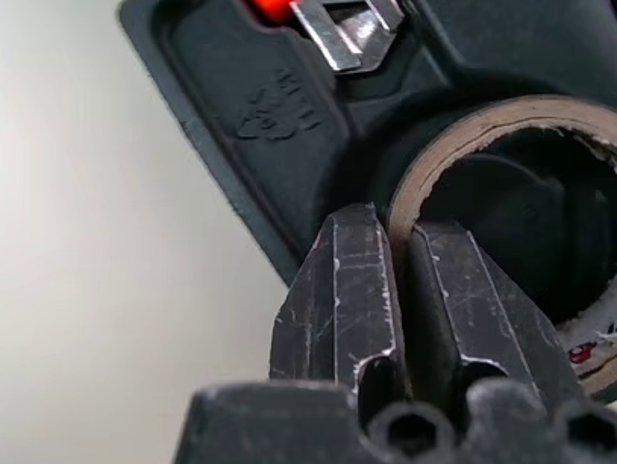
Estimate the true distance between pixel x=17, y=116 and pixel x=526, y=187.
0.116 metres

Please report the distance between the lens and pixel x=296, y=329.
0.070 metres

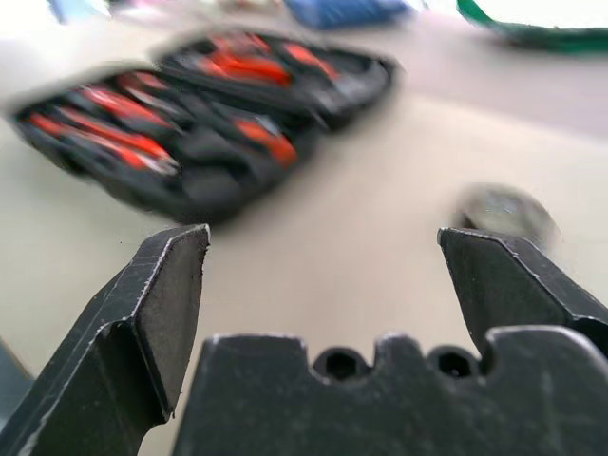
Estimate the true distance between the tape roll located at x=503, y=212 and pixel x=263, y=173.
0.150 metres

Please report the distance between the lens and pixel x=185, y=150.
0.268 metres

